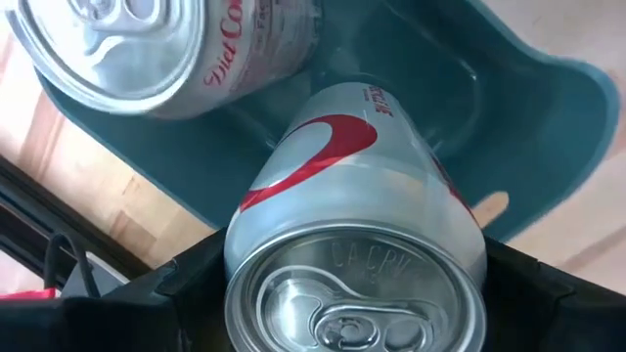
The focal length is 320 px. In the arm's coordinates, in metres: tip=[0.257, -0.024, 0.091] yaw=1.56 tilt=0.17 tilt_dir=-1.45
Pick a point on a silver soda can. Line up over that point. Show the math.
Silver soda can: pixel (357, 204)
Spot straight below the gripper: (345, 234)
Error right in the image ≈ 0.005 m
Error up in the image ≈ 0.029 m
Image right, in the arm's axes = (cos(yaw), sin(yaw)) = (cos(1.56), sin(1.56)) = (0.011, 1.000)
Image up, in the arm's axes = (-sin(yaw), cos(yaw)) = (-1.000, 0.011)
Move = error right · image right + error up · image up = 0.005 · (0.011, 1.000) + 0.029 · (-1.000, 0.011) = (-0.029, 0.005) m
New position = tip + move = (0.257, -0.024) + (-0.029, 0.005) = (0.228, -0.019) m
Length of the move = √((-0.029)² + 0.005²) = 0.029 m
Lined up before moving (within 0.02 m)? 0.029 ≥ 0.02, so no
